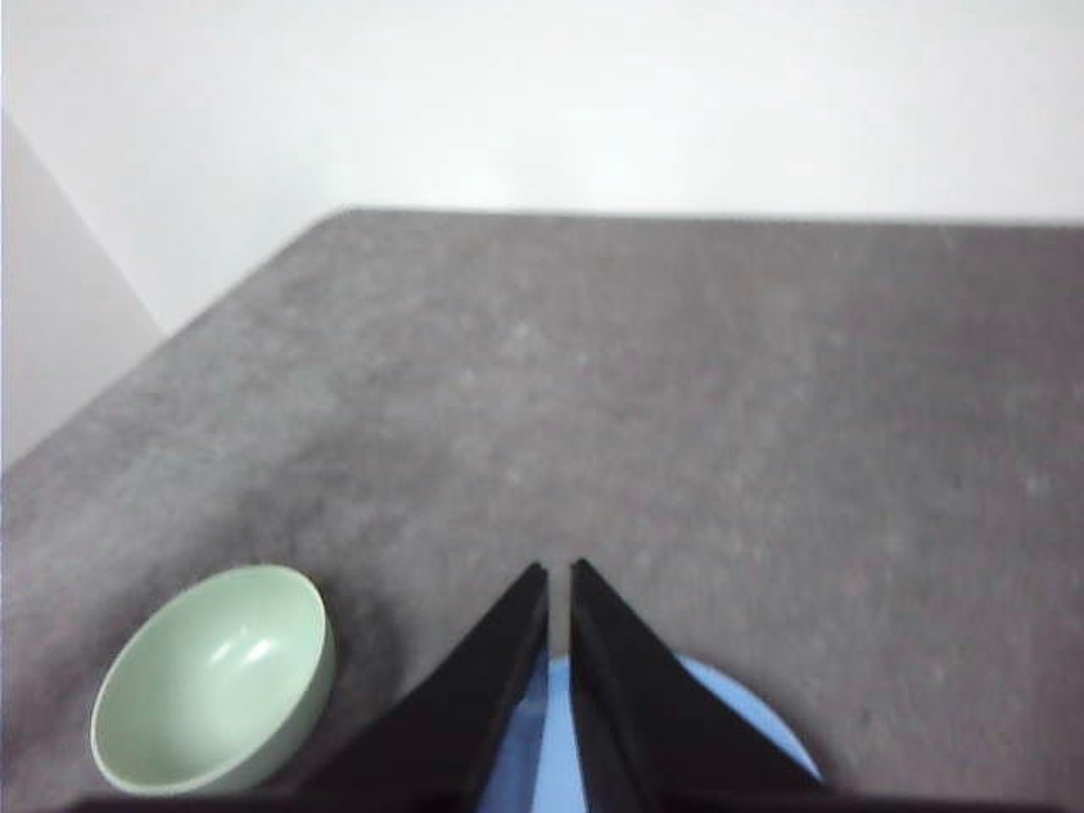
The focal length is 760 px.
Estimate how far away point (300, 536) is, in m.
0.601
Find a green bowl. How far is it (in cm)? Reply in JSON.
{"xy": [214, 705], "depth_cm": 49.2}
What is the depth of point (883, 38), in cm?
62.7
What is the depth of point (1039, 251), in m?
0.626
